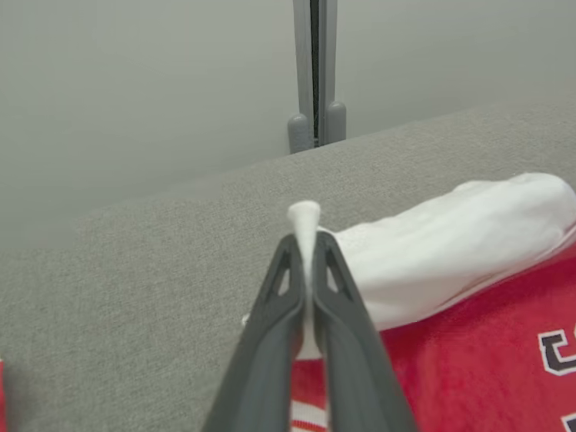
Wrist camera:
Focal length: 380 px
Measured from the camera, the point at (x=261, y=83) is 63 centimetres away.
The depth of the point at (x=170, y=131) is 63 centimetres.
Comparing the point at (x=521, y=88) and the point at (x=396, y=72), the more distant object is the point at (x=521, y=88).
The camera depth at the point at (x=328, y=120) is 72 centimetres.
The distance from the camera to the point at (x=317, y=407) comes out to 16 centimetres.
